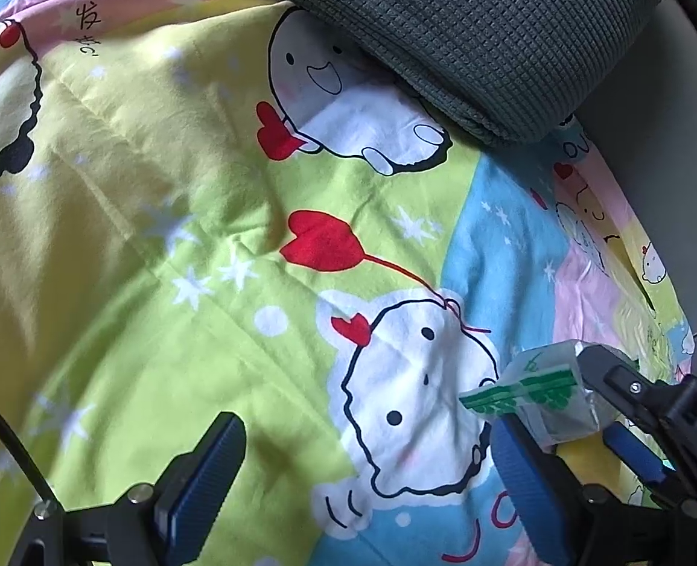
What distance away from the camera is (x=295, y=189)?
183 mm

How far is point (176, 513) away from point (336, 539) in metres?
0.080

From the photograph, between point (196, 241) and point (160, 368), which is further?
point (196, 241)

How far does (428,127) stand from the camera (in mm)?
262

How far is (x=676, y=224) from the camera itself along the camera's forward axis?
391 millimetres

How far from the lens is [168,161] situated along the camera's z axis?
0.453 feet

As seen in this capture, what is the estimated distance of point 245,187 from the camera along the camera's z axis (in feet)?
0.512

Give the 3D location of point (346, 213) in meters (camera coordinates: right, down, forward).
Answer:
(-0.001, -0.035, 0.186)

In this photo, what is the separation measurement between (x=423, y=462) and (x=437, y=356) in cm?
4.8

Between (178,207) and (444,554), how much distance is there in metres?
0.197

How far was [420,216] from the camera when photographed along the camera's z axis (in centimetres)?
21.0

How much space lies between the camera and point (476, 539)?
14.6 centimetres

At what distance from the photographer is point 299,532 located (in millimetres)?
114

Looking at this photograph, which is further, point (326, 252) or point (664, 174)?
point (664, 174)

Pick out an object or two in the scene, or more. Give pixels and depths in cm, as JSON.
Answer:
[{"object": "cartoon sheet", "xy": [264, 302], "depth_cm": 14.0}, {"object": "cartoon bedsheet", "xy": [142, 242], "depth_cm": 13.2}]

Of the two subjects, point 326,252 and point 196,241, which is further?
point 326,252

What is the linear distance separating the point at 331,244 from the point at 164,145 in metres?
0.090

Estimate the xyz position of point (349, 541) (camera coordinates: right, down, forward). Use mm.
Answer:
(-1, 101, 119)
